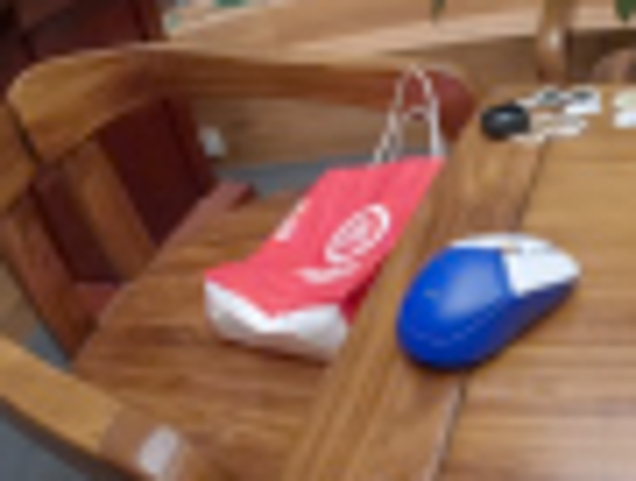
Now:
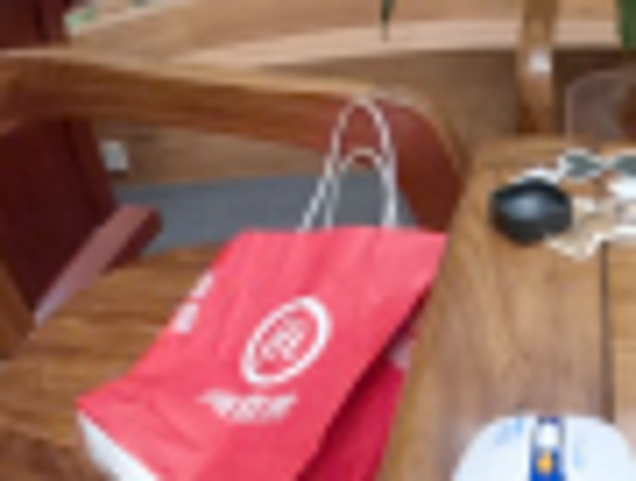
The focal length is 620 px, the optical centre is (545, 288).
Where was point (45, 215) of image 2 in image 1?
[153, 188]
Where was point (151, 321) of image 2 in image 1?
[257, 237]
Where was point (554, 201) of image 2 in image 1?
[519, 114]
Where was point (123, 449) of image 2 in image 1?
[238, 296]
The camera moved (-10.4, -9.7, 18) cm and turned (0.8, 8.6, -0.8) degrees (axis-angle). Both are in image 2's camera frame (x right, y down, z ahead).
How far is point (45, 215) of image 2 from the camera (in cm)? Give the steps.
In image 1: (153, 188)
Lens distortion: too large to triangulate
Depth by eye ≈ 101.0 cm
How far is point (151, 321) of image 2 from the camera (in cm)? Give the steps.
In image 1: (257, 237)
Lens distortion: too large to triangulate
Depth by eye ≈ 54.8 cm
